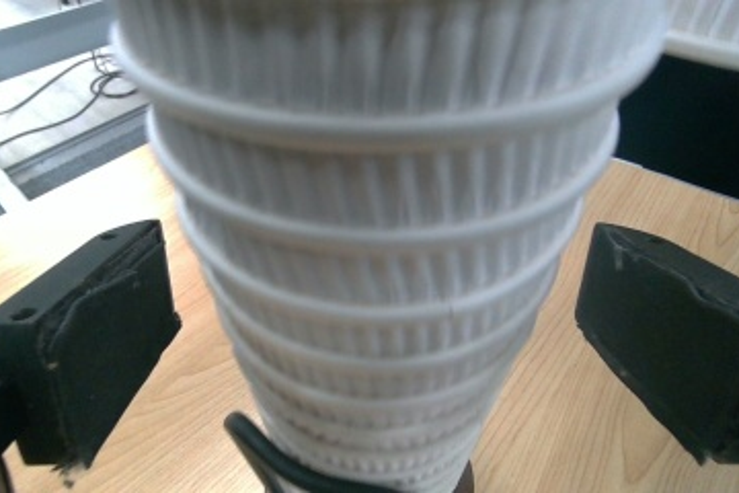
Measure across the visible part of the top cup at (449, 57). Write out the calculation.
Actual size ≈ 5.5 cm
Edge pixels: (134, 57), (627, 57)
Size in pixels = 627 - 134 = 493 px
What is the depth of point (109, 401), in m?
0.073
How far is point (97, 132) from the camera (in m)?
1.680
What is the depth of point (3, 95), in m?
1.850
